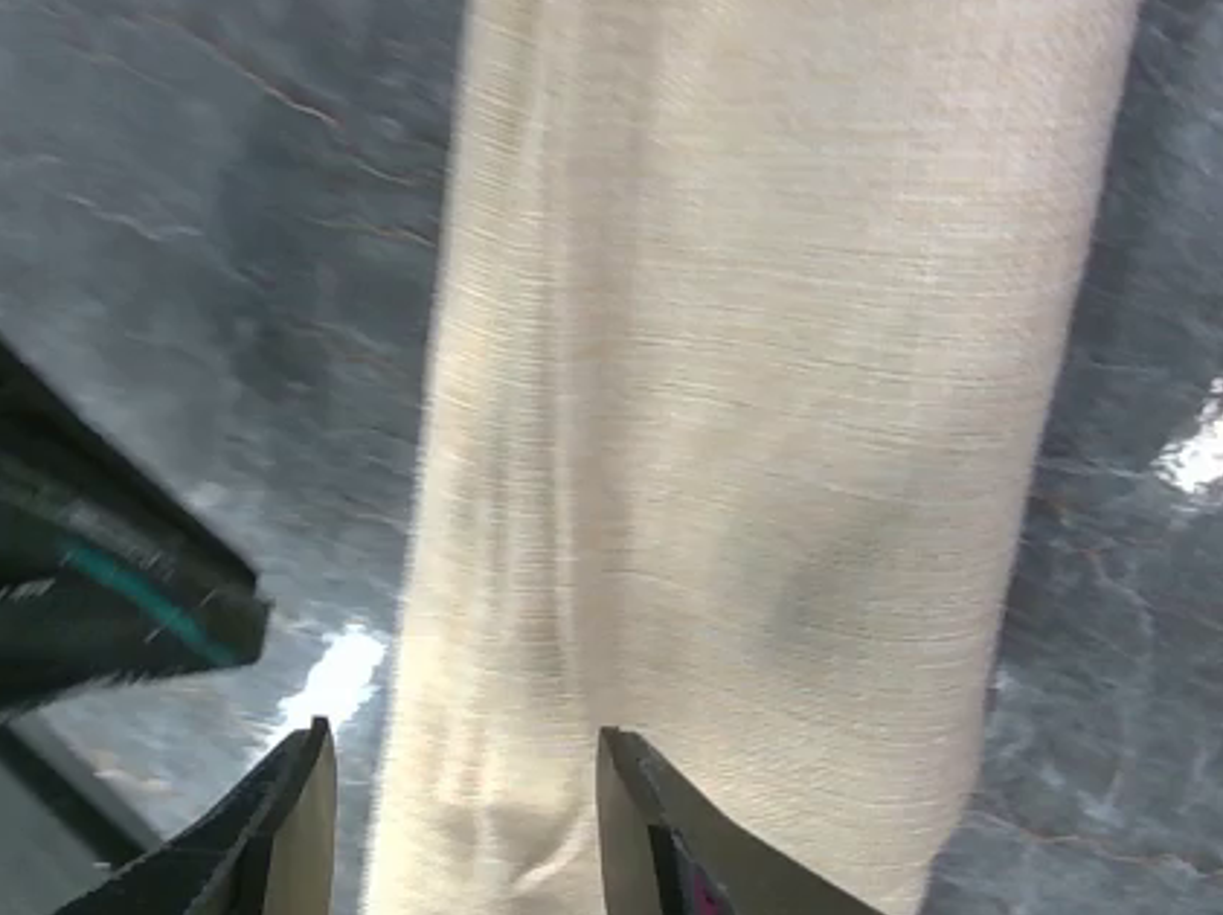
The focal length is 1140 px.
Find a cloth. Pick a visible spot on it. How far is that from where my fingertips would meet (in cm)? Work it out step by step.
Where the fingertips would meet: pixel (465, 757), depth ≈ 14.9 cm
Cloth: pixel (779, 158), depth ≈ 14.1 cm
Forward = object depth - fingertip depth = 14.1 - 14.9 = -0.8 cm
Right of the fingertips ≈ 3.9 cm
Down from the fingertips ≈ -7.6 cm
Straight-line distance = √(forward² + right² + down²) = √((-0.8)² + 3.9² + (-7.6)²) = 8.6 cm
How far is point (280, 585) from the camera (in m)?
0.23
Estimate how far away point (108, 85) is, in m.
0.20
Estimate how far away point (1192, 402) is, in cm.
14.4
